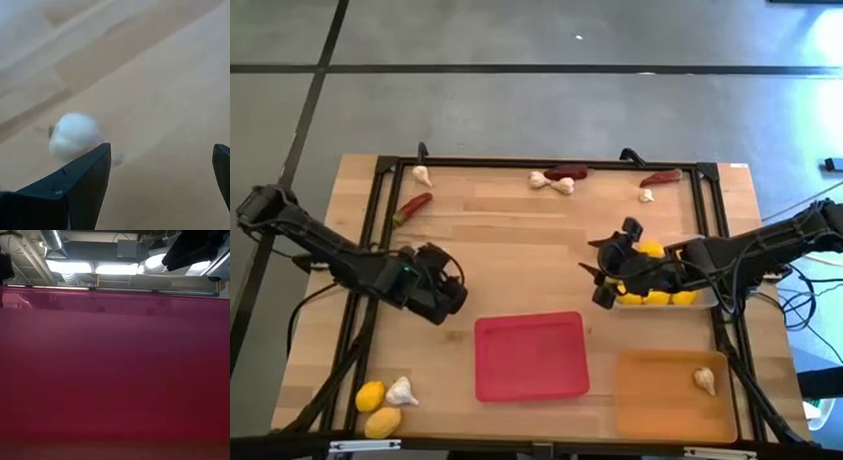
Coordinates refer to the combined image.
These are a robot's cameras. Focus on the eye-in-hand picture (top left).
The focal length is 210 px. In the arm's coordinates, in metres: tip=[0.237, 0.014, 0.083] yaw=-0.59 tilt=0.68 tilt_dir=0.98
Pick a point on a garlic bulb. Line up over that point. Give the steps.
Garlic bulb: pixel (74, 133)
Going straight down, the gripper lands at: (147, 169)
Offset right in the picture ≈ -0.063 m
Offset up in the picture ≈ 0.025 m
Picture right, in the arm's axes = (cos(yaw), sin(yaw)) = (cos(-0.59), sin(-0.59)) = (0.831, -0.556)
Picture up, in the arm's axes = (-sin(yaw), cos(yaw)) = (0.556, 0.831)
Move = offset right × picture right + offset up × picture up = -0.063 × (0.831, -0.556) + 0.025 × (0.556, 0.831) = (-0.038, 0.056) m
Goal = tip + move = (0.237, 0.014) + (-0.038, 0.056) = (0.199, 0.070) m
Distance to move = √((-0.038)² + 0.056²) = 0.068 m
Lined up already (within 0.02 m)? 0.068 ≥ 0.02, so no
